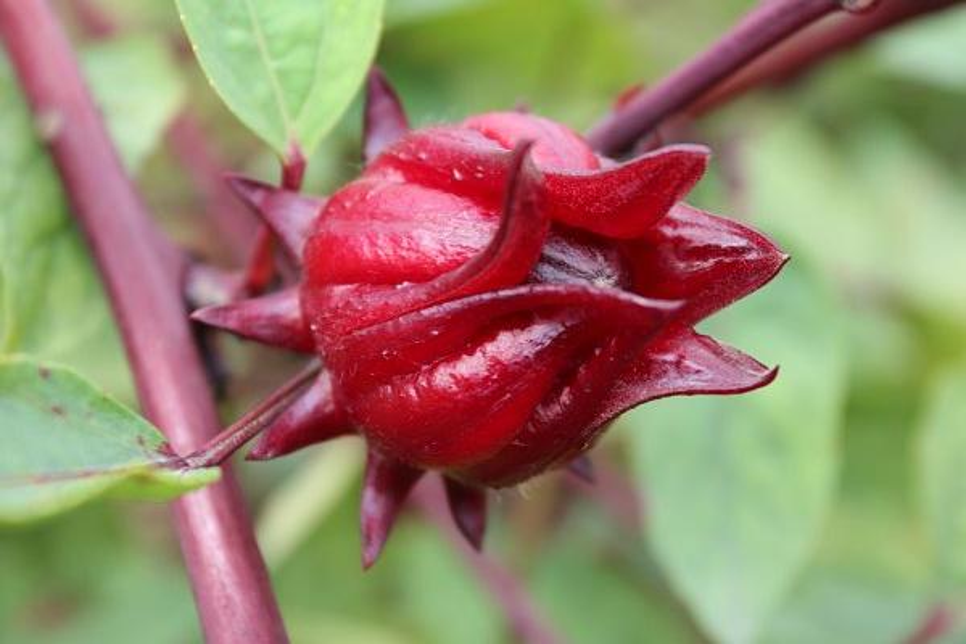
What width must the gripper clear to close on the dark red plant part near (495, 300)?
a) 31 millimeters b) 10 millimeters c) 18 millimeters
a) 31 millimeters

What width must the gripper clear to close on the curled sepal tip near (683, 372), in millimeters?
5 millimeters.

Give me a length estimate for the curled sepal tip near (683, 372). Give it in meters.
0.015 meters.

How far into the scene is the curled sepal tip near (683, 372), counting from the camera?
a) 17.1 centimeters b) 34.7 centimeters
a) 17.1 centimeters

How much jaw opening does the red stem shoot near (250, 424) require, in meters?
0.002 meters.

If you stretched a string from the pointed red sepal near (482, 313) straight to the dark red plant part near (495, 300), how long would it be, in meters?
0.002 meters.

